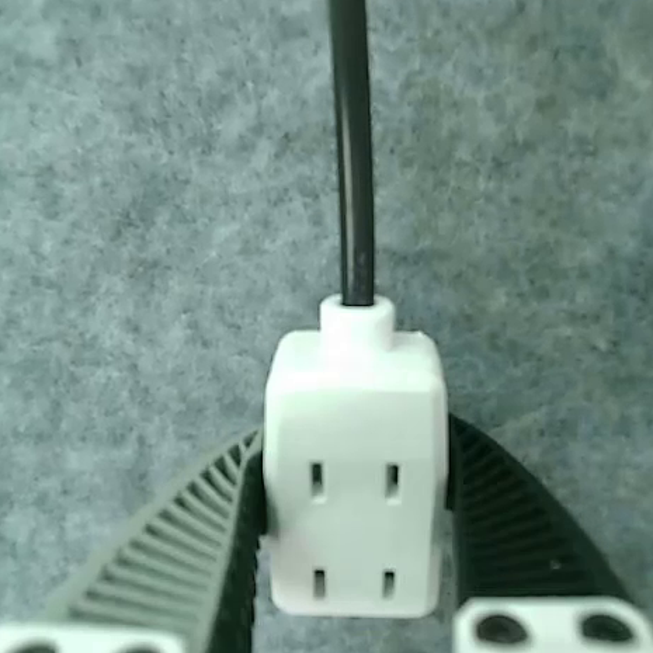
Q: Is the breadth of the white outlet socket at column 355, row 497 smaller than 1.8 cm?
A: No
